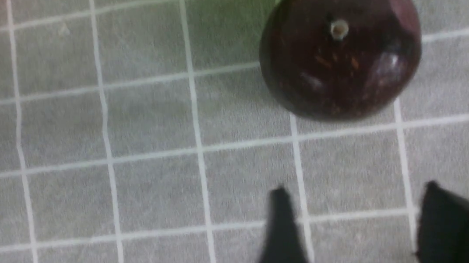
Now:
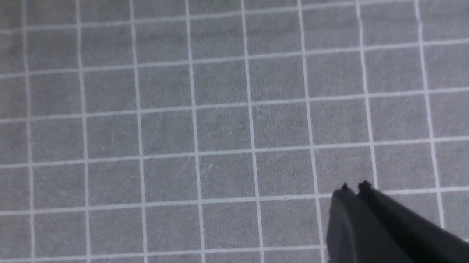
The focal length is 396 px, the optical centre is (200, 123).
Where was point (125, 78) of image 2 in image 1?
[95, 181]
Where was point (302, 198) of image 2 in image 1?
out of view
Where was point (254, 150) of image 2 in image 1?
out of view
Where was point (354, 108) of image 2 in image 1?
out of view
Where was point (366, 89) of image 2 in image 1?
out of view
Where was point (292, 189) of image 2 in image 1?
out of view
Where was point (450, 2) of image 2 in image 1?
out of view
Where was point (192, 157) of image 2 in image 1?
out of view
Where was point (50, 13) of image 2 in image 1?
out of view
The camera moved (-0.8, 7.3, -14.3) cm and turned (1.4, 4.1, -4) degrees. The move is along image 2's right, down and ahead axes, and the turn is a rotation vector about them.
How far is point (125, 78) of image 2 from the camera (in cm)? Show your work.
Match in image 1: (95, 181)
Lens distortion: small
Without the rotation = (95, 181) rotated by (-1.4, -4.1, 4) degrees = (59, 184)
Parallax in y = 184 − 78 = 106 px
Pixels from centre = 184 − 123 = 61 px
Depth = (focal length × move down − pixels from centre × move ahead) / parallax = (396 × 7.3 − 61 × (-14.3)) / 106 = (2890.8 − (-872.3)) / 106 = 3763.1 / 106 = 35.5 cm
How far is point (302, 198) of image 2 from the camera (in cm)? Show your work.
Match in image 1: out of view, so can't triangulate
Depth by eye ≈ 32.9 cm
